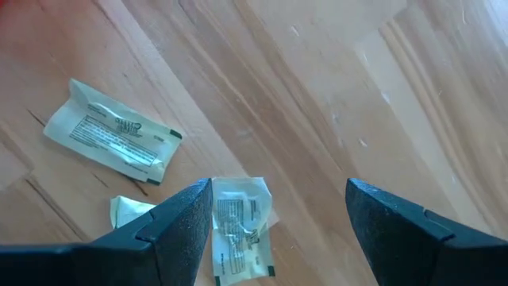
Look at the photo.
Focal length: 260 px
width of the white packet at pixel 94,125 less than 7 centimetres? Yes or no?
Yes
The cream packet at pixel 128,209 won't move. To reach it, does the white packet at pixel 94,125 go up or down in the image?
Down
